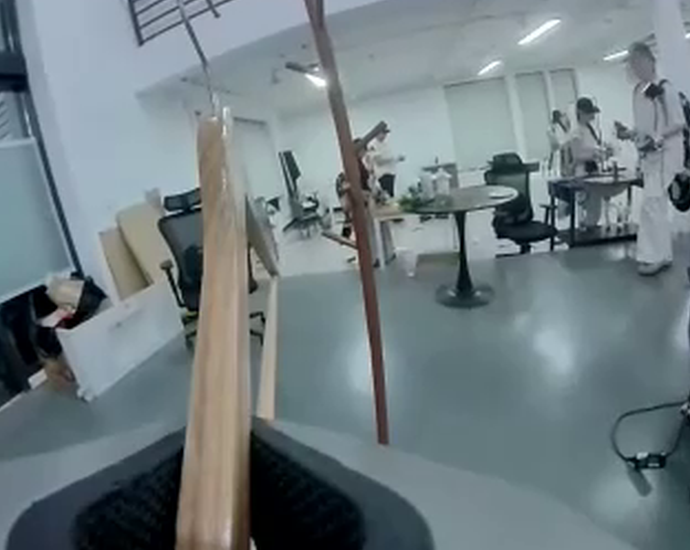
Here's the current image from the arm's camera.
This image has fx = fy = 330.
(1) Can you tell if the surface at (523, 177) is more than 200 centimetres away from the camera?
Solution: Yes
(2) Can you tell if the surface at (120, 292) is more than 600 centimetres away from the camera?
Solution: No
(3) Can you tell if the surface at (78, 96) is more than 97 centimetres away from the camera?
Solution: Yes
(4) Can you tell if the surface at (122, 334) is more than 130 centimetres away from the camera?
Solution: Yes
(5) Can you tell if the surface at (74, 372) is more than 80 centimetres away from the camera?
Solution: Yes
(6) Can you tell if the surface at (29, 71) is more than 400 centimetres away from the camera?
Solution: No
